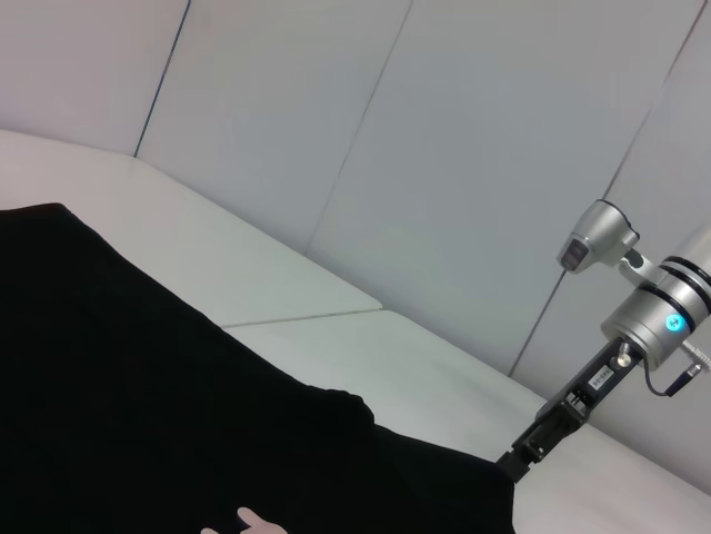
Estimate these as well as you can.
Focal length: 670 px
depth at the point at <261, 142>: 1.076 metres
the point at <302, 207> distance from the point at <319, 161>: 0.075 metres
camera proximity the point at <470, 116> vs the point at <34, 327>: the point at <34, 327>
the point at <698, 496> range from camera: 0.774 metres
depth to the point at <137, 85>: 1.108 metres
